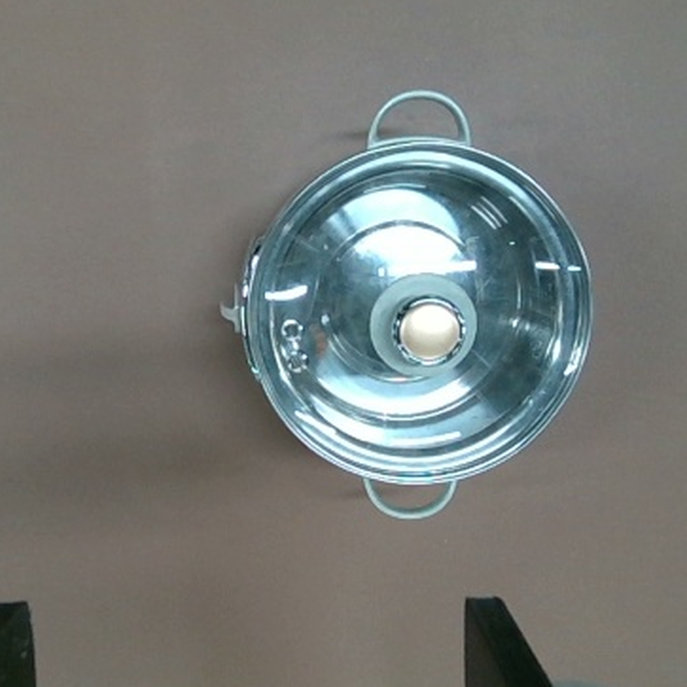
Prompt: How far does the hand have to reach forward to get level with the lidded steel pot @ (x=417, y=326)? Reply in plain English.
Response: The lidded steel pot lies ahead of the gripper tips, along the gripper axis, by 30.3 centimetres.

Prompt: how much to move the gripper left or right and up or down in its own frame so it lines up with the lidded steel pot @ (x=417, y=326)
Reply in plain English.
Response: The sideways and vertical offset from the gripper's axis to the lidded steel pot @ (x=417, y=326) is 8.9 centimetres right and 3.7 centimetres up.

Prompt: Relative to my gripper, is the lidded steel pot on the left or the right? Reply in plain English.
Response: The lidded steel pot lies to the gripper's right.

